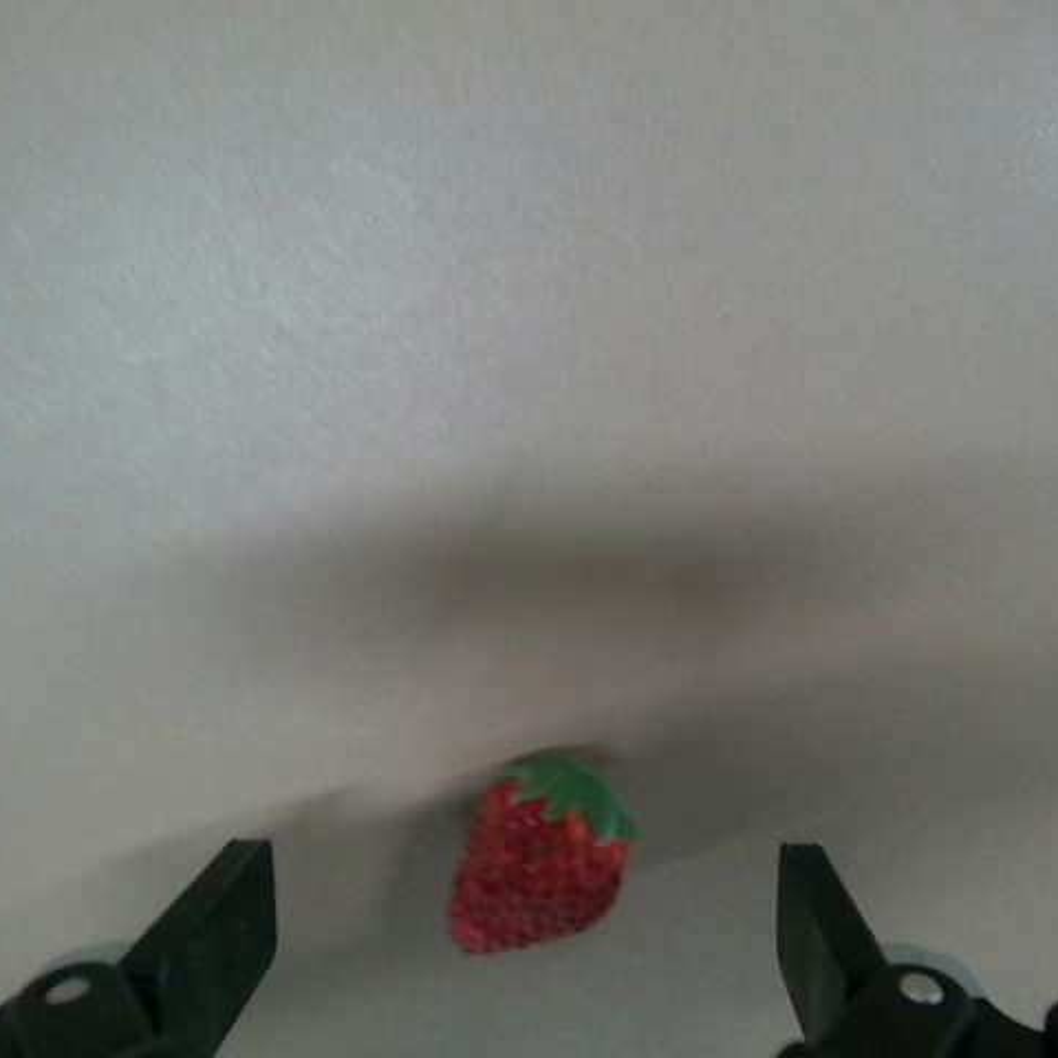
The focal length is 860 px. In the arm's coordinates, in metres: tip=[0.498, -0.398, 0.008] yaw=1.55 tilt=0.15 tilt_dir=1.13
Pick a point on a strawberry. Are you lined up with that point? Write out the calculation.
Strawberry: at (547, 843)
Where the gripper would land: (528, 861)
Error right in the image ≈ 0.003 m
Error up in the image ≈ 0.007 m
Image right, in the arm's axes = (cos(yaw), sin(yaw)) = (cos(1.55), sin(1.55)) = (0.021, 1.000)
Image up, in the arm's axes = (-sin(yaw), cos(yaw)) = (-1.000, 0.021)
Move = error right · image right + error up · image up = 0.003 · (0.021, 1.000) + 0.007 · (-1.000, 0.021) = (-0.007, 0.003) m
New position = tip + move = (0.498, -0.398) + (-0.007, 0.003) = (0.491, -0.395) m
Distance to move = √((-0.007)² + 0.003²) = 0.008 m
Lined up (within 0.02 m)? 0.008 < 0.02, so yes
